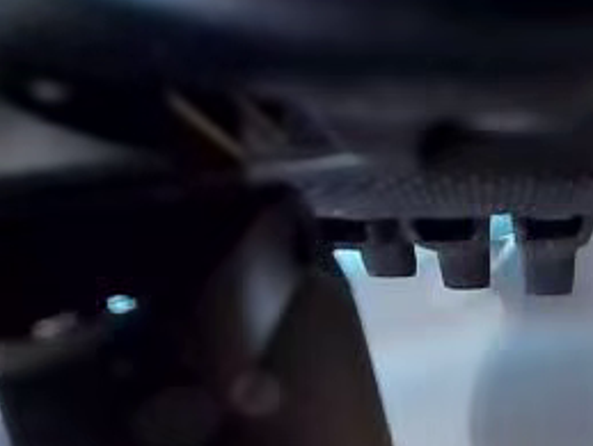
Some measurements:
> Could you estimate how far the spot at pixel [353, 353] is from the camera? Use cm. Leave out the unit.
7.2
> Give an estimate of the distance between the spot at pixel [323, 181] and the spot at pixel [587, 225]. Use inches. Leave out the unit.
2.3
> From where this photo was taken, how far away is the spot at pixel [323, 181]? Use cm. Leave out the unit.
7.4
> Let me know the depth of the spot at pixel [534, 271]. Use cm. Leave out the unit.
12.2
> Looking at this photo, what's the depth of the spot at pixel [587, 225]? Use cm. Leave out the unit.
11.1
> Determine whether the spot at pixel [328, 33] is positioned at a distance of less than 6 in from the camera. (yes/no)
Yes
